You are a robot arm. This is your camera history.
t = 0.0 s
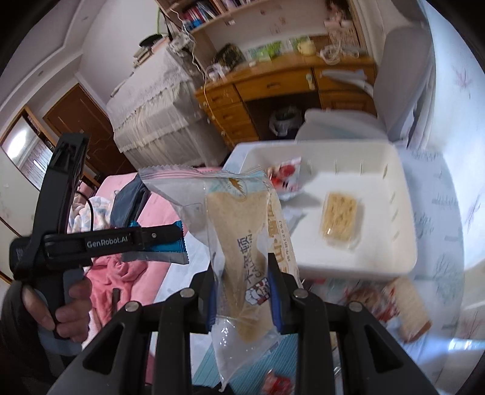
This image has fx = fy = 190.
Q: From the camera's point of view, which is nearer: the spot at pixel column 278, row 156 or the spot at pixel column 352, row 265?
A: The spot at pixel column 352, row 265.
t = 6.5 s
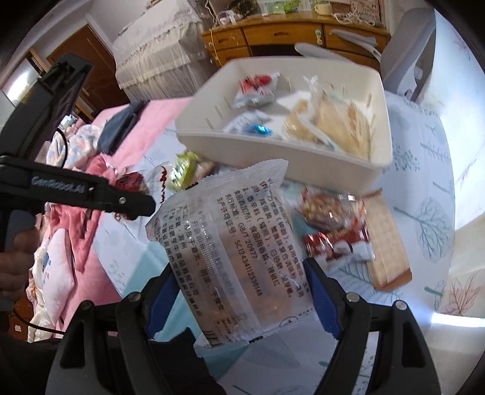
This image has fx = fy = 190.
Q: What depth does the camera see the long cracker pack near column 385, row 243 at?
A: 175 millimeters.
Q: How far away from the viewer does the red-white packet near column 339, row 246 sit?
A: 192 millimeters.
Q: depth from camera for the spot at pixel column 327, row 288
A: 76 millimeters.
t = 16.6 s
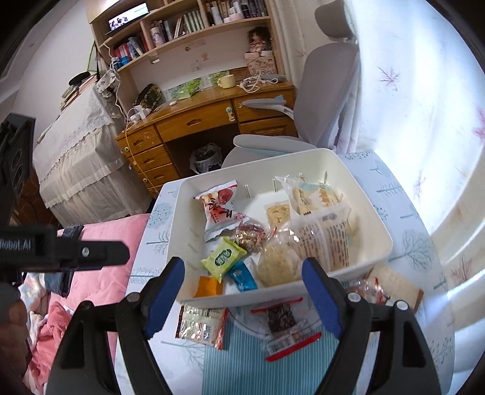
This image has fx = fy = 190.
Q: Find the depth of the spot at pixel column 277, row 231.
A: 245 millimeters.
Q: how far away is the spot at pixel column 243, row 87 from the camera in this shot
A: 858 millimeters.
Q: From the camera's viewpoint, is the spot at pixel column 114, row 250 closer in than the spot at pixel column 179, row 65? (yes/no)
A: Yes.
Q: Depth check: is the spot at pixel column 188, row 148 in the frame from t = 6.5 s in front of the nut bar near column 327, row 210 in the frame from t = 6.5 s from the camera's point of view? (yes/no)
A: No.
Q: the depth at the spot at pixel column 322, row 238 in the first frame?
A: 317 millimeters.
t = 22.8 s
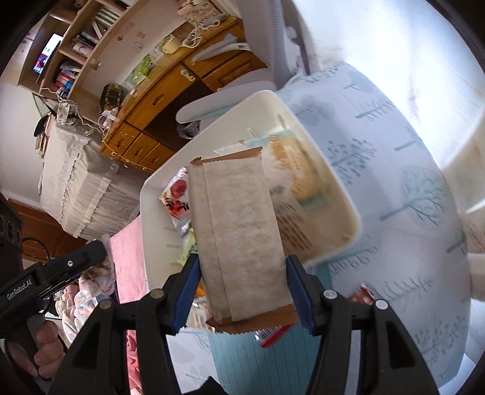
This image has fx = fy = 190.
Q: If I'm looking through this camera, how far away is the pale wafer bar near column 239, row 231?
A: 116 millimeters.
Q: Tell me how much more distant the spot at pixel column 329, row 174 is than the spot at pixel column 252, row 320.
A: 73 millimeters.
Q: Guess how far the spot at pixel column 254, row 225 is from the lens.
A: 118 millimeters.
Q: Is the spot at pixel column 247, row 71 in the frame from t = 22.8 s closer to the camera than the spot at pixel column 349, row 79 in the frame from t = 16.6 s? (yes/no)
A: No.
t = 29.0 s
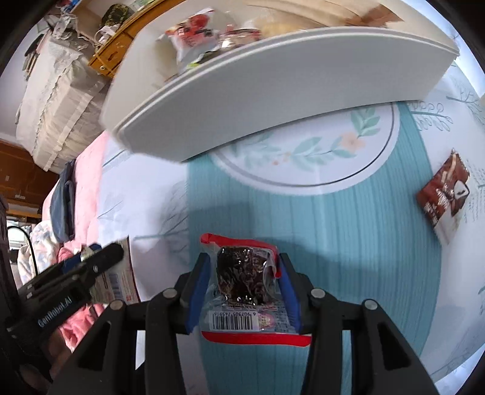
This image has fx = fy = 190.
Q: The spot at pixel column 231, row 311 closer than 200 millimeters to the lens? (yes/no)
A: Yes.
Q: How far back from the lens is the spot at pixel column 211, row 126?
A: 127 millimeters.
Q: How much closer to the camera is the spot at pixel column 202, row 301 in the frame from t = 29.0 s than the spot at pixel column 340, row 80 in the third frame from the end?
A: 284 millimeters.
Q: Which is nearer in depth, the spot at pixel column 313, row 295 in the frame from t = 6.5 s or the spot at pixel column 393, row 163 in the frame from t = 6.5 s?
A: The spot at pixel column 313, row 295 in the frame from t = 6.5 s.
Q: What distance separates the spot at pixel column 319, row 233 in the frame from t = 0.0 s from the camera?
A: 325 millimeters.
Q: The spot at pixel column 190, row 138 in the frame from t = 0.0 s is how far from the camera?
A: 1428 millimeters.
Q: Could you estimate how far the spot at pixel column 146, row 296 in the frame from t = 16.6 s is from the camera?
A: 74 millimeters.
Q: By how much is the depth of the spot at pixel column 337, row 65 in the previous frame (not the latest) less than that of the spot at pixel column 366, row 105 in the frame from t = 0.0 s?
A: 468 millimeters.
